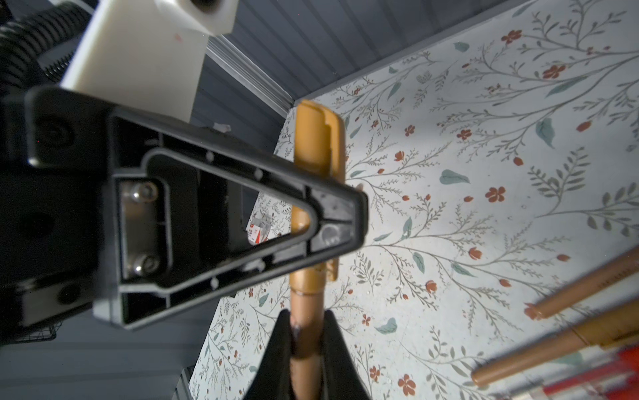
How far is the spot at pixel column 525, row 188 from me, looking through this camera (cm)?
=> 21.1 cm
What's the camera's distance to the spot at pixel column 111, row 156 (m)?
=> 0.066 m
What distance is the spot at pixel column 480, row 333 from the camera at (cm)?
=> 19.8 cm
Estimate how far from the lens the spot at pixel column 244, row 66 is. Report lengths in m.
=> 0.615 m
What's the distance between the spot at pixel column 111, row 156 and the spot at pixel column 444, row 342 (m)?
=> 0.277 m
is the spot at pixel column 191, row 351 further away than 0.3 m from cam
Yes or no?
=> yes
